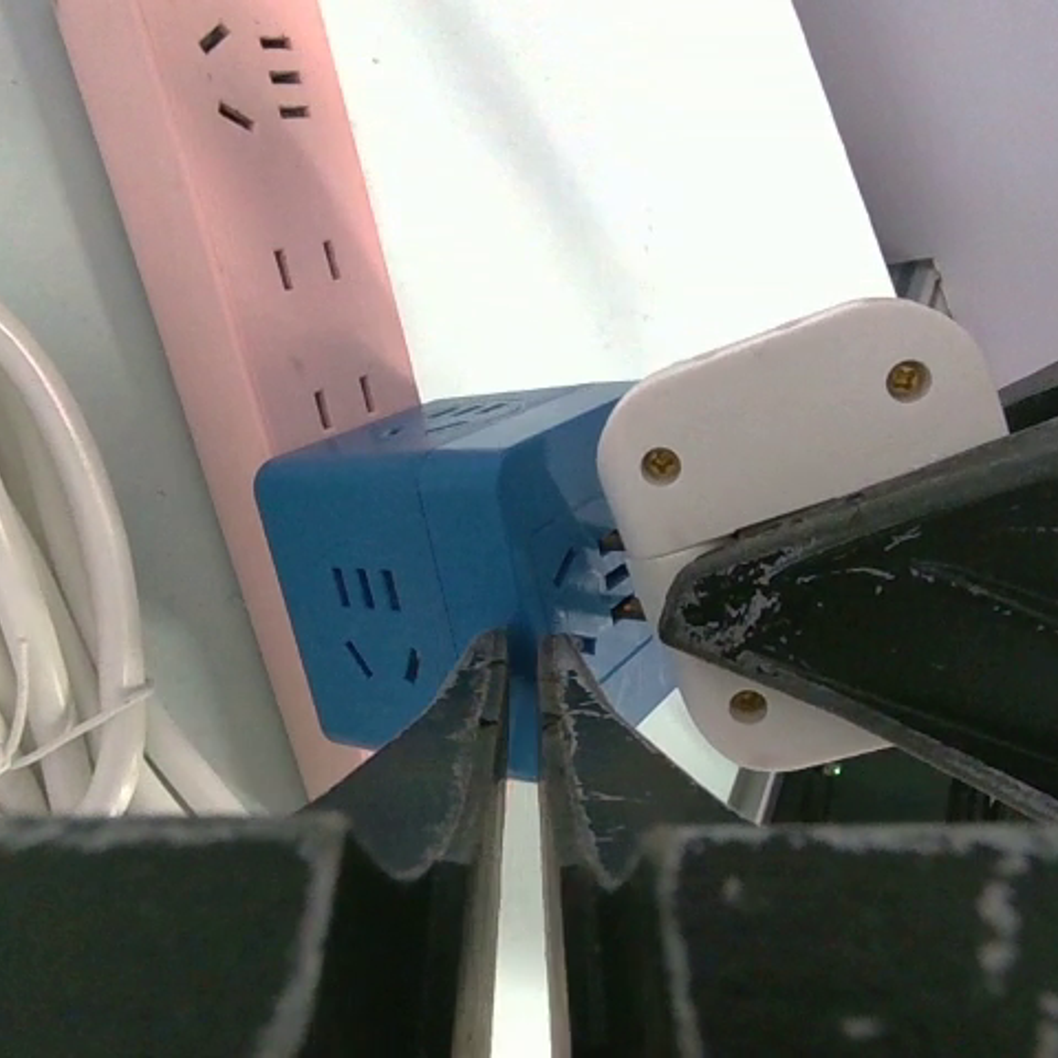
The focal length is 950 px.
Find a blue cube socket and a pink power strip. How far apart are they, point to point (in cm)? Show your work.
Blue cube socket: pixel (437, 516), depth ≈ 15.1 cm
Pink power strip: pixel (210, 87), depth ≈ 16.8 cm
Difference across the image ≈ 8.8 cm
Depth difference = 16.8 - 15.1 = 1.7 cm
Straight-line distance = √(difference across the image² + depth difference²) = √(8.8² + 1.7²) = 9.0 cm
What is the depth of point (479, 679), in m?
0.116
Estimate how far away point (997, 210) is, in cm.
51.3
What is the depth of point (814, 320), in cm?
12.9
